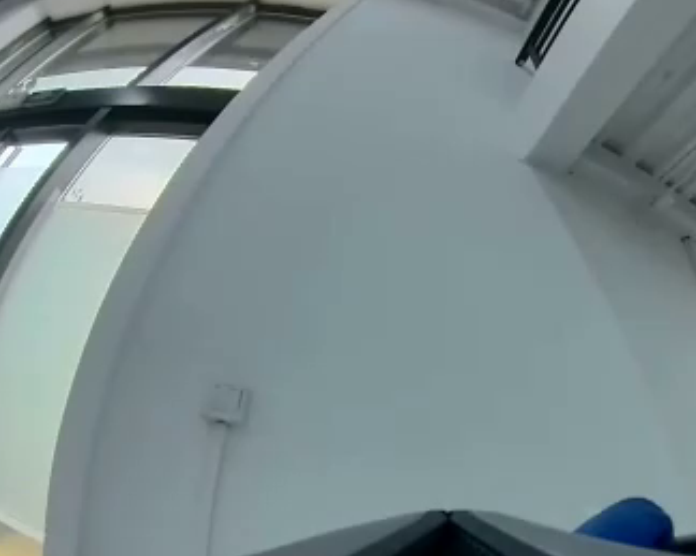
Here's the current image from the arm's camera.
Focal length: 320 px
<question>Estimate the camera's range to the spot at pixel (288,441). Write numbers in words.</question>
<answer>sixty-one centimetres</answer>
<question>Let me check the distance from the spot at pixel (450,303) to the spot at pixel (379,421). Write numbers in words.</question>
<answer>thirty-five centimetres</answer>
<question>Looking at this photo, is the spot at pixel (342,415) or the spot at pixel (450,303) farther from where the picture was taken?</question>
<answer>the spot at pixel (450,303)</answer>
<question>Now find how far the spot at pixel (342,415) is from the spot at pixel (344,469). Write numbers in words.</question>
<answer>eleven centimetres</answer>
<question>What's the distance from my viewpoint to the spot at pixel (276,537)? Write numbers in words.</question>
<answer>fifty-one centimetres</answer>
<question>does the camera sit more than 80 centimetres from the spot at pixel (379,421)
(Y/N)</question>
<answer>N</answer>
